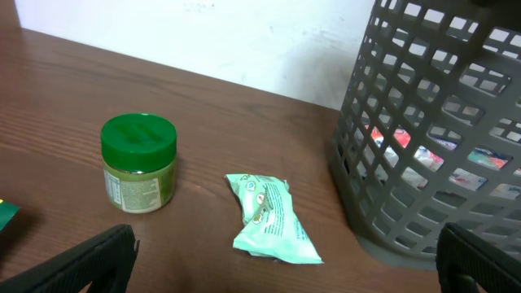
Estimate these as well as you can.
> What's the depth to the mint green packet near (272, 236) (cm)? Answer in JSON.
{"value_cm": 24.0}
> Are the gripper and the mint green packet near (272, 236) aligned to within 4 cm? Answer in JSON.
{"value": false}
> Quick one: is the green-lidded jar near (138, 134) leftward of the tool tip? Answer in JSON.
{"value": true}
> If we only count the gripper's forward direction, how far is the mint-green packet near (8, 208) from the fingertips (cm)? Answer in JSON.
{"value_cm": 8.5}
> Estimate the left/right move needed to align the gripper with the mint-green packet near (8, 208). Use cm. Answer in JSON. Use signs: + is right.
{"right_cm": -19.1}
